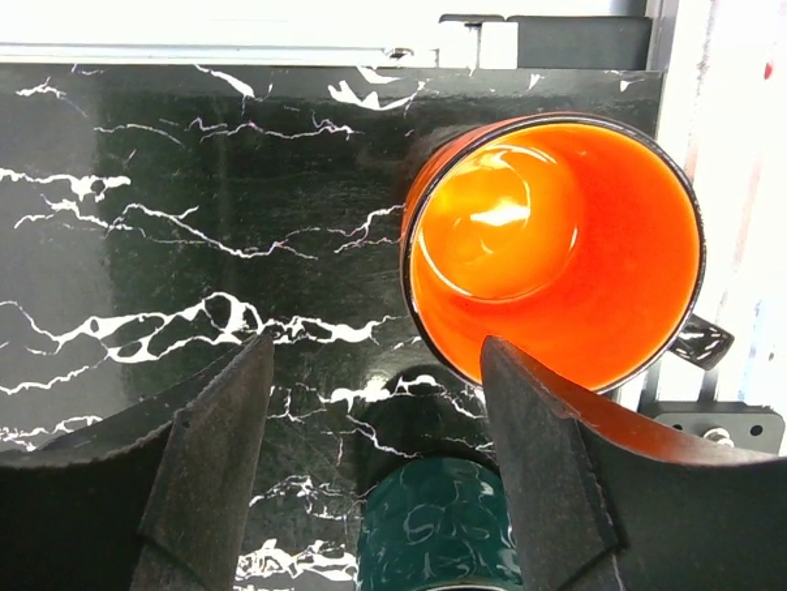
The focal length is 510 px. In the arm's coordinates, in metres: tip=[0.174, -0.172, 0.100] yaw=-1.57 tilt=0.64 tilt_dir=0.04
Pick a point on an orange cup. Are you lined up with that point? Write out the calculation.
Orange cup: at (551, 239)
Going straight down, the gripper lands at: (383, 279)
Gap right in the picture: about 0.075 m
Gap up in the picture: about 0.020 m
Picture right, in the arm's axes = (cos(yaw), sin(yaw)) = (cos(-1.57), sin(-1.57)) = (0.001, -1.000)
Picture up, in the arm's axes = (-sin(yaw), cos(yaw)) = (1.000, 0.001)
Move = gap right * picture right + gap up * picture up = 0.075 * (0.001, -1.000) + 0.020 * (1.000, 0.001) = (0.020, -0.075) m
New position = tip + move = (0.174, -0.172) + (0.020, -0.075) = (0.194, -0.247) m
Length of the move = sqrt(0.020^2 + (-0.075)^2) = 0.078 m
Lined up (within 0.02 m)? 0.078 >= 0.02, so no
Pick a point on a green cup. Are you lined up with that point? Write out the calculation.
Green cup: at (435, 525)
Going straight down, the gripper lands at: (383, 279)
Gap right in the picture: about 0.022 m
Gap up in the picture: about -0.091 m
Picture right, in the arm's axes = (cos(yaw), sin(yaw)) = (cos(-1.57), sin(-1.57)) = (0.001, -1.000)
Picture up, in the arm's axes = (-sin(yaw), cos(yaw)) = (1.000, 0.001)
Move = gap right * picture right + gap up * picture up = 0.022 * (0.001, -1.000) + (-0.091) * (1.000, 0.001) = (-0.091, -0.022) m
New position = tip + move = (0.174, -0.172) + (-0.091, -0.022) = (0.083, -0.194) m
Length of the move = sqrt((-0.091)^2 + (-0.022)^2) = 0.094 m
Lined up (within 0.02 m)? 0.094 >= 0.02, so no
